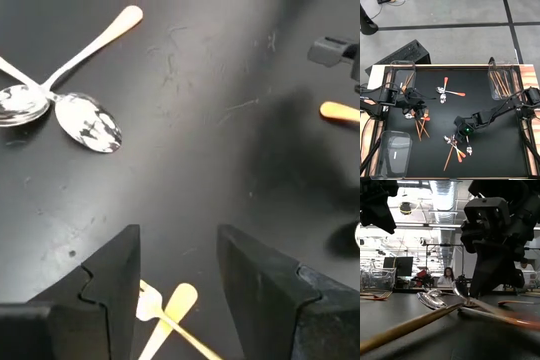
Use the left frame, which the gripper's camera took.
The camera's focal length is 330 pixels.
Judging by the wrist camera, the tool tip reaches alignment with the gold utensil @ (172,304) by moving down.
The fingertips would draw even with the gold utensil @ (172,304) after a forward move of 11.2 cm.
